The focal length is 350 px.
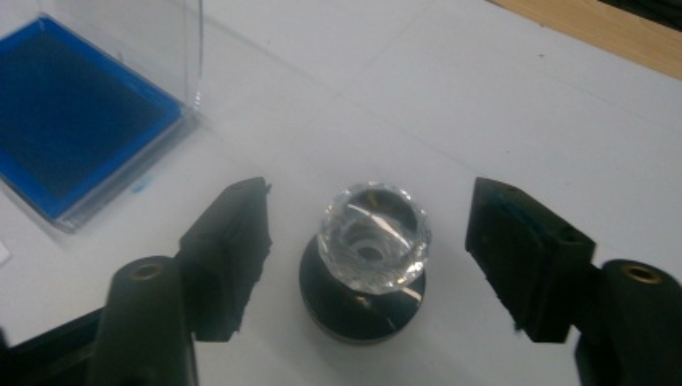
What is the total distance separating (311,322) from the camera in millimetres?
157

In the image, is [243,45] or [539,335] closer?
[539,335]

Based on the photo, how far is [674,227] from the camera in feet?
0.61

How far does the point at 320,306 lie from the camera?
15.3 centimetres

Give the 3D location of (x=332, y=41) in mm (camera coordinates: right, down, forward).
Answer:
(-6, -108, 248)

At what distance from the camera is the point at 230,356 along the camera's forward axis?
0.15 meters

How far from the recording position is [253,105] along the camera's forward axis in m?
0.22

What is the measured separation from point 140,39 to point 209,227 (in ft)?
0.75

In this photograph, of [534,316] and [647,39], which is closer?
[534,316]

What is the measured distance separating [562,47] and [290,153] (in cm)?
21.3

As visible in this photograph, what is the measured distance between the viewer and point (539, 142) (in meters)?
0.21

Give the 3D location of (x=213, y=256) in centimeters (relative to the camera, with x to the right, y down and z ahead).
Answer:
(-2.6, 1.3, 7.1)

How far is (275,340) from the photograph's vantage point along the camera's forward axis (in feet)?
0.50

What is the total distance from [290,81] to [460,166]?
0.394ft

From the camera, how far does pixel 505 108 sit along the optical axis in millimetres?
223

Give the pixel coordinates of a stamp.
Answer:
(365, 261)

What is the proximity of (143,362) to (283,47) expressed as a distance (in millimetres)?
232

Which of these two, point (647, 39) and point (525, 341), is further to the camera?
point (647, 39)
